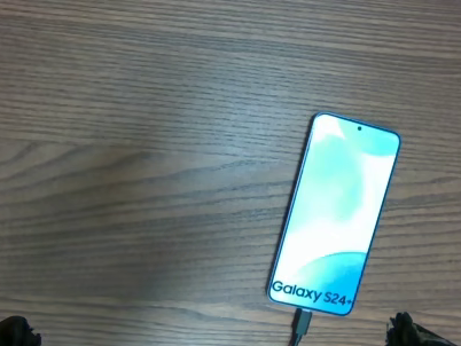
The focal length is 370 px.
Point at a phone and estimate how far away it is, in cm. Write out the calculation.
Location: (350, 152)
Endpoints: (308, 309), (359, 122)
Apparent size = √((359 - 308)² + (309 - 122)²) = 194 px
Actual size ≈ 15.8 cm
Distance from the camera = focal length · actual size / apparent size = 370 · 15.8 / 194 = 30.1 cm
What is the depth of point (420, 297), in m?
0.33
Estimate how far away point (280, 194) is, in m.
0.31
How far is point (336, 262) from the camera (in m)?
0.31
